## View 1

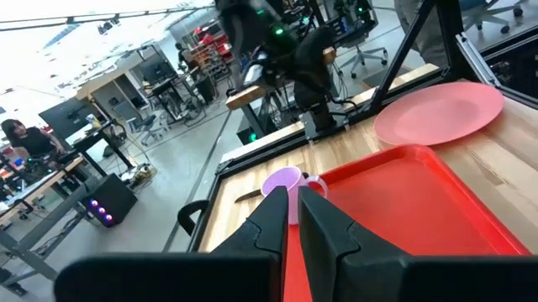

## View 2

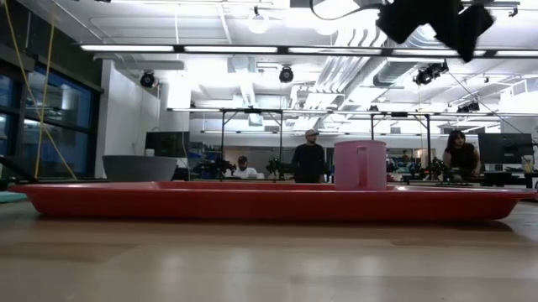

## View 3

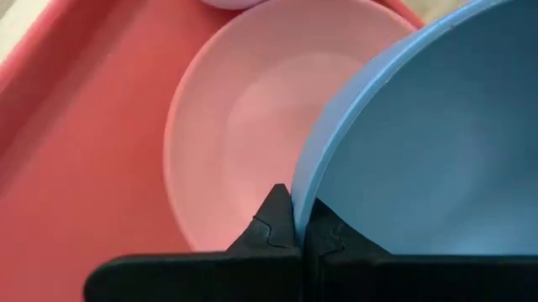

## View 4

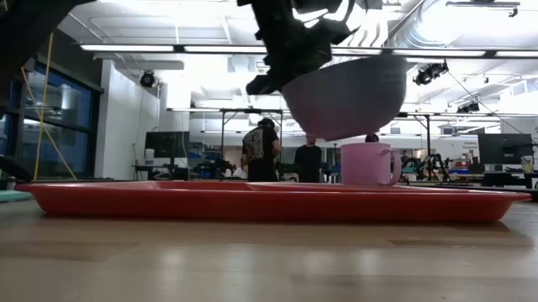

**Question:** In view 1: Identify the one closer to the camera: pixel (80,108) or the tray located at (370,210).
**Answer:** the tray located at (370,210)

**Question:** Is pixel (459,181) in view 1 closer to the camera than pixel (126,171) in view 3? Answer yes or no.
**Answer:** no

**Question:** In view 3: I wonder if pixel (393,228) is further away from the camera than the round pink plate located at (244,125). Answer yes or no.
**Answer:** no

